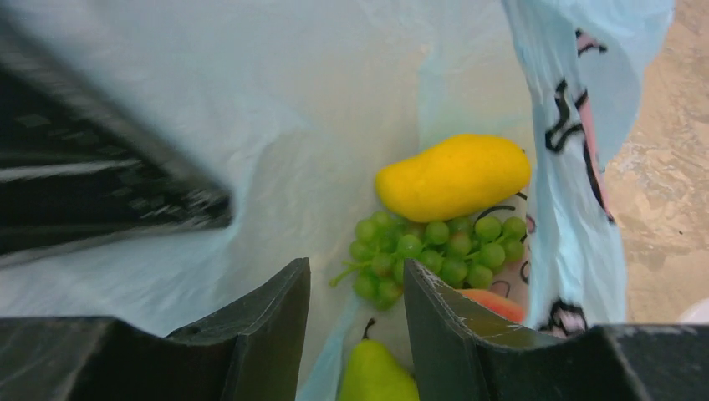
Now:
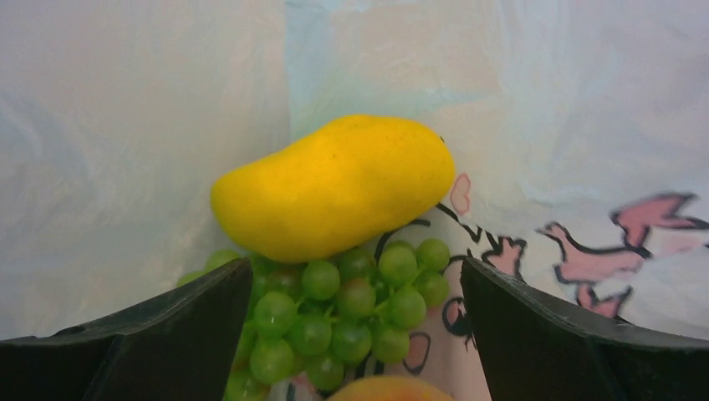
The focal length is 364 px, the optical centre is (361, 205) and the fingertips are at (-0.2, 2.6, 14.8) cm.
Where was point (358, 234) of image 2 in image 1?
[463, 208]
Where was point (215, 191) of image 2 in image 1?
[377, 178]
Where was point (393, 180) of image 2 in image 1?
[488, 178]
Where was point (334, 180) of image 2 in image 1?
[449, 176]
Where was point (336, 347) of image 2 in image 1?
[444, 273]
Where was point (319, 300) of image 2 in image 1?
[436, 244]
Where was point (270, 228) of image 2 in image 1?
[409, 201]
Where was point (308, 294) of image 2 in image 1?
[429, 240]
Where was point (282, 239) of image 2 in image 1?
[416, 208]
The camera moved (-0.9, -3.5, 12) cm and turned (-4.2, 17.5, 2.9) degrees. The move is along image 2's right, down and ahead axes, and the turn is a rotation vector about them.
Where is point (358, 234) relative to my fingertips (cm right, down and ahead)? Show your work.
Same point in image 1: (463, 208)
Lens distortion: small
Without the rotation = (463, 208) rotated by (4.2, -17.5, -2.9) degrees = (349, 179)
Disparity in y = 179 − 234 = -55 px
Pixels from centre = 179 − 205 = -26 px
Depth = (focal length × move down − pixels from centre × move ahead) / disparity = (364 × (-3.5) − (-26) × 12) / (-55) = (-1274 − (-312)) / (-55) = -962 / (-55) = 17.5 cm
Right of the camera = (x − centre x) × depth / focal length = (358 − 361) × 17.5 / 364 = -0.1 cm
Down from the camera = (y − centre y) × depth / focal length = (234 − 205) × 17.5 / 364 = 1.4 cm
From the fingertips = (right, down, depth) − fingertips = (-0.1, 1.4, 17.5) − (-0.2, 2.6, 14.8) = (0.1, -1.2, 2.7) cm
Between the fingers? no
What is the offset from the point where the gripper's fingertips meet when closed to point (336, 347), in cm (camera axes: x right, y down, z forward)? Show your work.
Same point in image 1: (444, 273)
Lens distortion: small
Without the rotation = (444, 273) rotated by (4.2, -17.5, -2.9) degrees = (334, 243)
Disparity in y = 243 − 347 = -104 px
Pixels from centre = 243 − 205 = 38 px
Depth = (focal length × move down − pixels from centre × move ahead) / disparity = (364 × (-3.5) − 38 × 12) / (-104) = (-1274 − 456) / (-104) = -1730 / (-104) = 16.6 cm
Right of the camera = (x − centre x) × depth / focal length = (336 − 361) × 16.6 / 364 = -1.1 cm
Down from the camera = (y − centre y) × depth / focal length = (347 − 205) × 16.6 / 364 = 6.5 cm
From the fingertips = (right, down, depth) − fingertips = (-1.1, 6.5, 16.6) − (-0.2, 2.6, 14.8) = (-0.9, 3.9, 1.8) cm
Between the fingers? no
